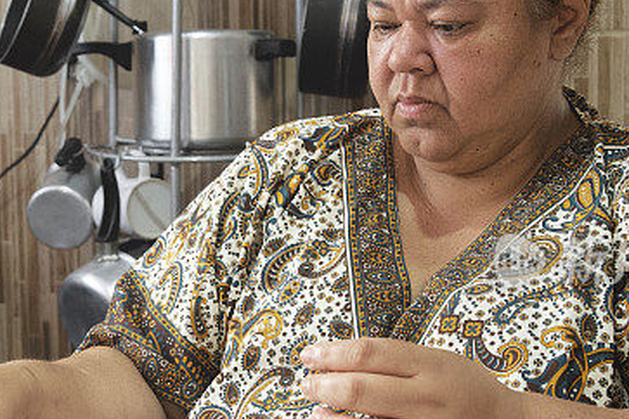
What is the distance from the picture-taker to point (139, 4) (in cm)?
220

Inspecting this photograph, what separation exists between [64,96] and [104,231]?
0.43 meters

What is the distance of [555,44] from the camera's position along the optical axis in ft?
4.11

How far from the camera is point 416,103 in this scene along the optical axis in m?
1.20

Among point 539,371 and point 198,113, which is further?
point 198,113

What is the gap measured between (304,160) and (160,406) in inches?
12.1

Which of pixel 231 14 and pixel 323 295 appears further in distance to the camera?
pixel 231 14

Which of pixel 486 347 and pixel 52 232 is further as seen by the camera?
pixel 52 232

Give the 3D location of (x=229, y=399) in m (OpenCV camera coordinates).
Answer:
(-0.09, 0.19, 1.22)

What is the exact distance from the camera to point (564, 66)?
129 centimetres

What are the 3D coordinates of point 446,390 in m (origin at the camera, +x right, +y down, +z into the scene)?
(0.09, 0.12, 0.83)

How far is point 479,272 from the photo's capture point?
3.85 ft

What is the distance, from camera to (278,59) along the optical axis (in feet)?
6.91

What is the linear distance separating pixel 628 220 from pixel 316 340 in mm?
313

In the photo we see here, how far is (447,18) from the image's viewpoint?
3.86ft

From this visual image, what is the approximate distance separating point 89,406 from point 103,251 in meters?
0.96

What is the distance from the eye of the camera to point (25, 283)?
246cm

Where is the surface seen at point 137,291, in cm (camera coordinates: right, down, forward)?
(-19, 9, 132)

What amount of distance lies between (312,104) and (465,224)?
984 millimetres

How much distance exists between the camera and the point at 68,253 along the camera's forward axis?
7.85 feet

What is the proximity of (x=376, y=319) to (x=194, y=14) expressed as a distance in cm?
121
